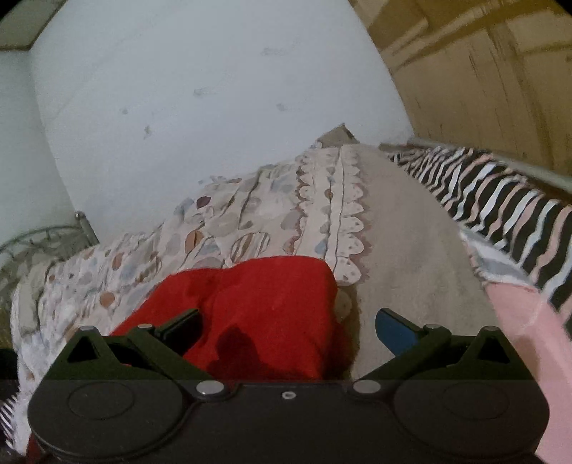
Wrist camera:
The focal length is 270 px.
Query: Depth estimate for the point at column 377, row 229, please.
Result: 32.7 cm
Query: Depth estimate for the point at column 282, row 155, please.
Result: 136.2 cm
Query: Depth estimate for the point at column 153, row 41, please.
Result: 111.1 cm
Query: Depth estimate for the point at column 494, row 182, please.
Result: 30.3 cm
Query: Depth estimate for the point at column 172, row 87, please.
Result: 124.2 cm
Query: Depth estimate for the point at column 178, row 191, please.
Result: 150.4 cm
